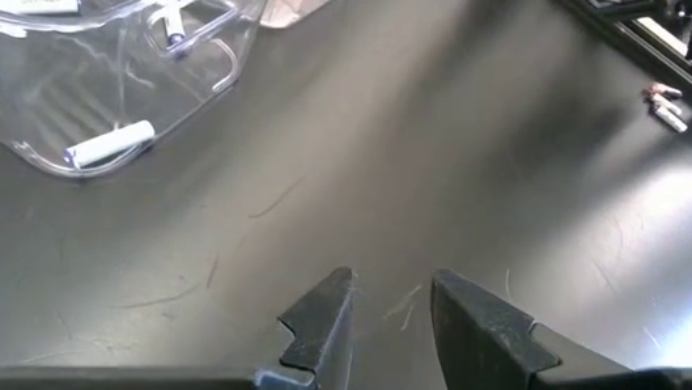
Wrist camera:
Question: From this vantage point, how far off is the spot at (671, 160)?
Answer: around 48.8 cm

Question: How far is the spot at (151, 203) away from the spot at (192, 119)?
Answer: around 6.5 cm

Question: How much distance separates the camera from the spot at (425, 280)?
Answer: around 27.1 cm

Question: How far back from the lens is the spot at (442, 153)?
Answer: around 34.1 cm

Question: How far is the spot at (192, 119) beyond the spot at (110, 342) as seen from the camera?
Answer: around 8.0 cm

